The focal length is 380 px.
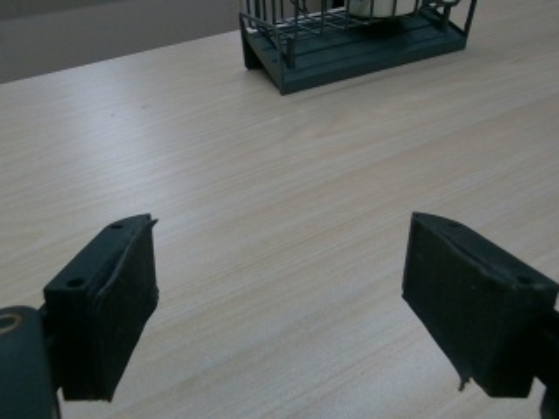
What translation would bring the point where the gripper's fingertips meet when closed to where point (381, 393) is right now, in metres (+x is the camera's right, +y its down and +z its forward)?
(0.040, 0.067, 0.041)

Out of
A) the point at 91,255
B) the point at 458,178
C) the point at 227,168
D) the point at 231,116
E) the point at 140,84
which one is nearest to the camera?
the point at 91,255

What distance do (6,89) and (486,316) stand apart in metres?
0.606

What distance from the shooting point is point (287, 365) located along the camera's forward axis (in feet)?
0.544

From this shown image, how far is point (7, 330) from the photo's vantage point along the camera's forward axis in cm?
5.8

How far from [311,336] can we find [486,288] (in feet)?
0.374

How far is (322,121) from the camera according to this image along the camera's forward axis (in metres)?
0.344

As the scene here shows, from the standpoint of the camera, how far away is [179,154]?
315mm

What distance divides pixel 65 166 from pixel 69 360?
0.291m

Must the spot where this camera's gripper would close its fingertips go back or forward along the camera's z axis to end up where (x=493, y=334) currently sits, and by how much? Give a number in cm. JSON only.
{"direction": "back", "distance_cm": 4.1}

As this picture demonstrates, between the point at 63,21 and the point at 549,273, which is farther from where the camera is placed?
the point at 63,21

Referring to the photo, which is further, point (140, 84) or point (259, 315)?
point (140, 84)

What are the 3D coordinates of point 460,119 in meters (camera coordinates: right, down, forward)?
(0.152, -0.076, 0.331)

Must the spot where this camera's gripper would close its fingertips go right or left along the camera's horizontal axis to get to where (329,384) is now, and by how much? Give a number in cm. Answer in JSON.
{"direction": "right", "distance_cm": 1.9}

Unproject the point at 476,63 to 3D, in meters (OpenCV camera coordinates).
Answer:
(0.213, -0.159, 0.427)

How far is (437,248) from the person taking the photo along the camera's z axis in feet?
0.293

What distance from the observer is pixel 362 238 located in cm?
22.7

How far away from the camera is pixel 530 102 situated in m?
0.347

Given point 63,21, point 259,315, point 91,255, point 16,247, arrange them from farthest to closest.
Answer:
1. point 63,21
2. point 16,247
3. point 259,315
4. point 91,255

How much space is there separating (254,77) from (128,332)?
40.9 centimetres

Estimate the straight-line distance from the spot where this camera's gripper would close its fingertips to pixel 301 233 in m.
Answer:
0.120

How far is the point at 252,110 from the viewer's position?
373 mm

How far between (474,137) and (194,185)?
221 millimetres

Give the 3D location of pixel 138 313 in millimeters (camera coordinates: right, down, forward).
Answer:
(-32, 24, 85)

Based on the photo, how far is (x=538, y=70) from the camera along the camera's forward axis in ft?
1.316

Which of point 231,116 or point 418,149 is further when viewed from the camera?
point 231,116
